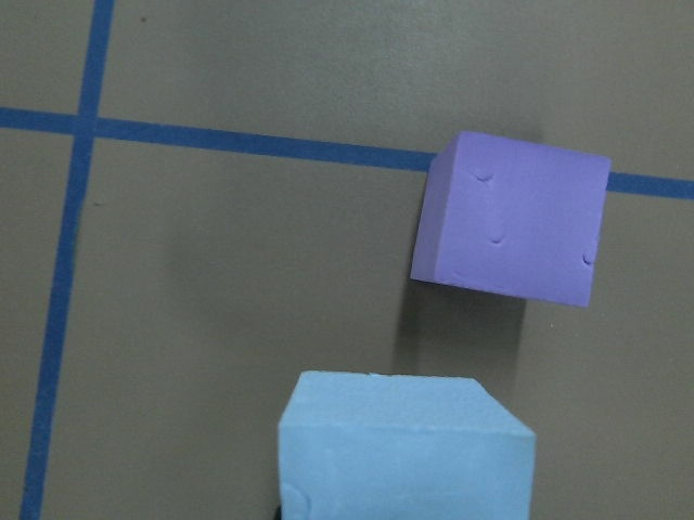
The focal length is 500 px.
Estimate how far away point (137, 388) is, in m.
0.242
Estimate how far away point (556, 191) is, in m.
0.191
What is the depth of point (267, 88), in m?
0.249
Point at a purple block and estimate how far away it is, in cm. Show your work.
Location: (512, 210)
Edge pixels: (498, 292), (524, 142)
Span in pixels = √((524 − 498)² + (292 − 142)²) = 152 px
Real span ≈ 5.9 cm
Distance from the camera = focal length × real span / span in pixels = 500 × 5.9 / 152 = 19.4 cm
